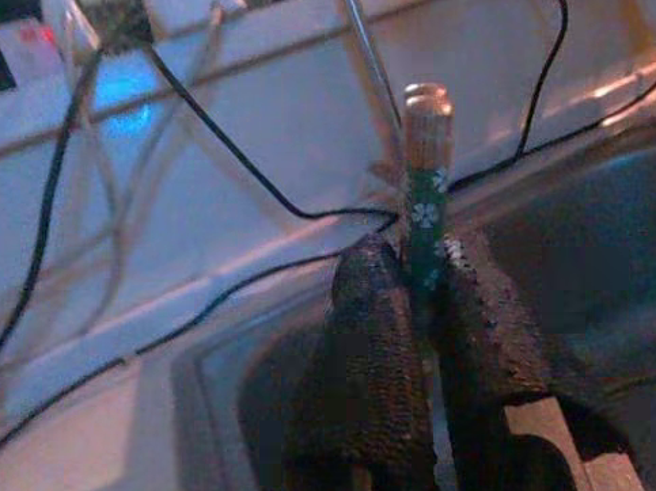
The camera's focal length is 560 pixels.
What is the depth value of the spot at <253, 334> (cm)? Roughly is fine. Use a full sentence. The spot at <253, 334> is at a depth of 43 cm.
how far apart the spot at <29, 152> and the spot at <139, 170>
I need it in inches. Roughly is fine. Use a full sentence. The straight-line distance between the spot at <29, 152> and the spot at <139, 170> is 3 in.
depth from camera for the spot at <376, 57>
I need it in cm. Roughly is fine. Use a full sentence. The range from the camera to the spot at <376, 57> is 46 cm.
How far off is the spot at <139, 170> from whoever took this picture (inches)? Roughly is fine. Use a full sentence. The camera is separated from the spot at <139, 170> by 18 in.
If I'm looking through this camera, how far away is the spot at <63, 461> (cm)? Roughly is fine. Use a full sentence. The spot at <63, 461> is at a depth of 36 cm.
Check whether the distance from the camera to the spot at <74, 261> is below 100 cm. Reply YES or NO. YES
